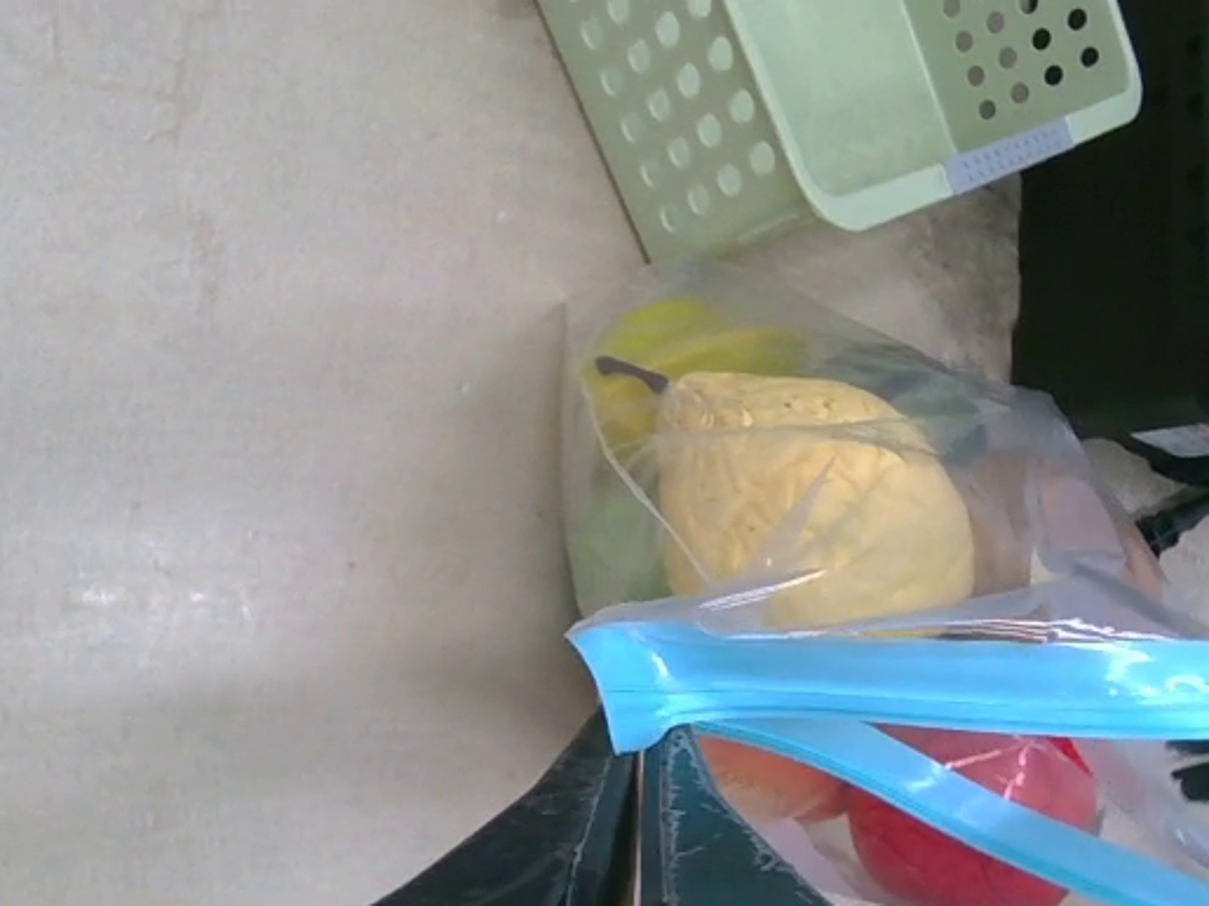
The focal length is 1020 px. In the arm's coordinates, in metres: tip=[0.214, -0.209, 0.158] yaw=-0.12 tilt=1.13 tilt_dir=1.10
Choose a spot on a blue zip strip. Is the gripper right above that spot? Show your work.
Blue zip strip: at (1160, 686)
Spot straight below the gripper: (644, 728)
Gap right in the image: about 0.057 m
Gap up in the image: about 0.007 m
Image right, in the arm's axes = (cos(yaw), sin(yaw)) = (cos(-0.12), sin(-0.12)) = (0.993, -0.120)
Image up, in the arm's axes = (-sin(yaw), cos(yaw)) = (0.120, 0.993)
Move = gap right * image right + gap up * image up = 0.057 * (0.993, -0.120) + 0.007 * (0.120, 0.993) = (0.057, 0.000) m
Goal = tip + move = (0.214, -0.209) + (0.057, 0.000) = (0.271, -0.209) m
Distance to move = sqrt(0.057^2 + 0.000^2) = 0.057 m
Lined up (within 0.02 m)? 0.057 >= 0.02, so no
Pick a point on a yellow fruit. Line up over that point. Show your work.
Yellow fruit: at (808, 487)
Spot straight below the gripper: (644, 728)
Gap right in the image: about 0.070 m
Gap up in the image: about 0.055 m
Image right, in the arm's axes = (cos(yaw), sin(yaw)) = (cos(-0.12), sin(-0.12)) = (0.993, -0.120)
Image up, in the arm's axes = (-sin(yaw), cos(yaw)) = (0.120, 0.993)
Move = gap right * image right + gap up * image up = 0.070 * (0.993, -0.120) + 0.055 * (0.120, 0.993) = (0.076, 0.046) m
Goal = tip + move = (0.214, -0.209) + (0.076, 0.046) = (0.290, -0.163) m
Distance to move = sqrt(0.076^2 + 0.046^2) = 0.089 m
Already lined up (within 0.02 m)? 0.089 >= 0.02, so no
